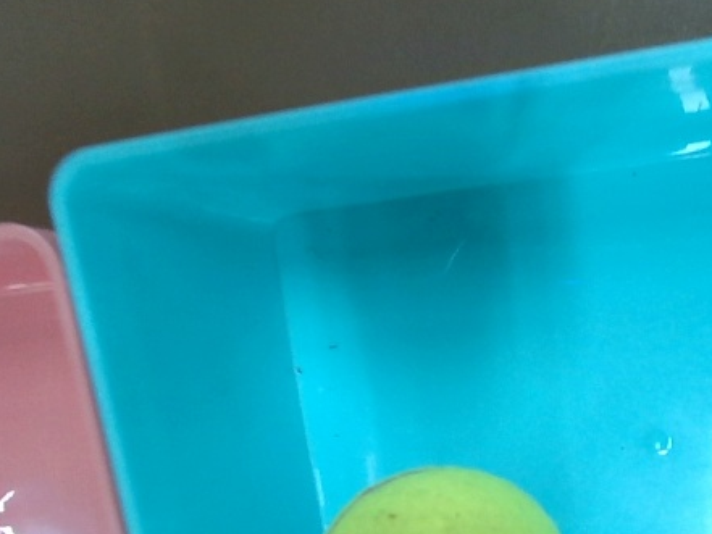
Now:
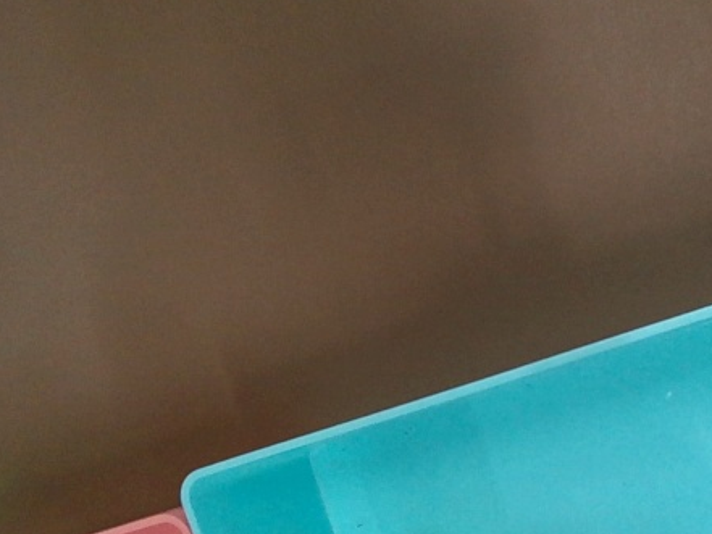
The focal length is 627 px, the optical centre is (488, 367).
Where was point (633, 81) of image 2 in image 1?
out of view
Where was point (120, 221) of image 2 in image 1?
out of view
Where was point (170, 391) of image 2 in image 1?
[60, 97]
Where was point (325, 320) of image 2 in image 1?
[334, 20]
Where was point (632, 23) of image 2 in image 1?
out of view
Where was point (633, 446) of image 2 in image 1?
out of view
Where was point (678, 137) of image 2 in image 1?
out of view
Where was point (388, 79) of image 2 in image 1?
out of view
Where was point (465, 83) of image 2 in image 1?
out of view
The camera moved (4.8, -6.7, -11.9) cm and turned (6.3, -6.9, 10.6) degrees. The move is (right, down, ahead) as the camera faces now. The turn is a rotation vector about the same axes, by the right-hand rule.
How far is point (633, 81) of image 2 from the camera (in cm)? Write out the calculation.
Same point in image 1: out of view, so can't triangulate
Estimated depth ≈ 31.9 cm
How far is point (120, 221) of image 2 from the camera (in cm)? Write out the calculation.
Same point in image 1: out of view, so can't triangulate
Estimated depth ≈ 40.0 cm
